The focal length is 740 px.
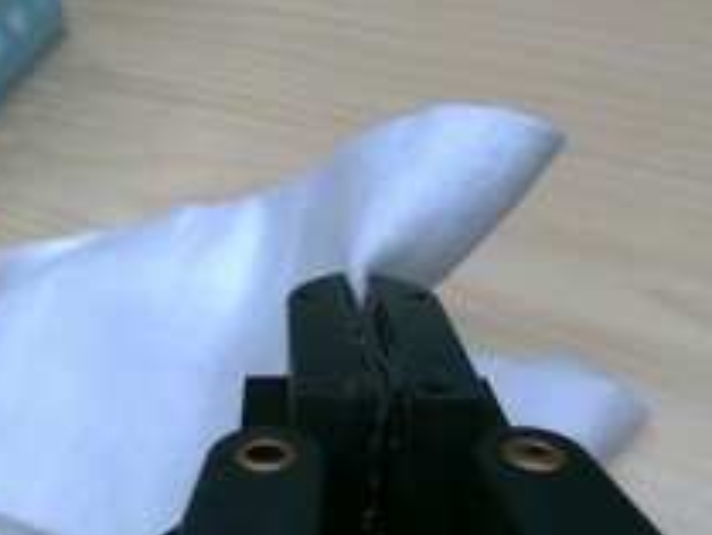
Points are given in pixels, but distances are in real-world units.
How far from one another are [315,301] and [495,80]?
0.19m

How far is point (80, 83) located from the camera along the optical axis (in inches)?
10.90

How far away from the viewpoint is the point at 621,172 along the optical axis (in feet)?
0.81

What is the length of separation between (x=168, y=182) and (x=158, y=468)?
0.10 m

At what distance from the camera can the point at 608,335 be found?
0.678 ft

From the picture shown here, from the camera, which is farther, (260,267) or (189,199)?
(189,199)

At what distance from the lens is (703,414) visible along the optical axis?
192 mm

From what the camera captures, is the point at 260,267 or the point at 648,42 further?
the point at 648,42

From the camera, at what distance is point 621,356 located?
0.665ft

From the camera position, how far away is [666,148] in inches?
9.99

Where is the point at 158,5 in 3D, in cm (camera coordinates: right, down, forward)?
(-8.4, -11.1, 30.9)

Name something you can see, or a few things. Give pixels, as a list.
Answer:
- fabric (253, 342)

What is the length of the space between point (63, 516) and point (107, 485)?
0.041 feet

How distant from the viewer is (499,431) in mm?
75

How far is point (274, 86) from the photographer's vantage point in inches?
10.80

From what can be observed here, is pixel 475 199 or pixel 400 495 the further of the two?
pixel 475 199

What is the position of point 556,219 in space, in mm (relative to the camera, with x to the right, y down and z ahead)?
(61, -14, 233)

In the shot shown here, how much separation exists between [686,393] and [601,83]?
126mm
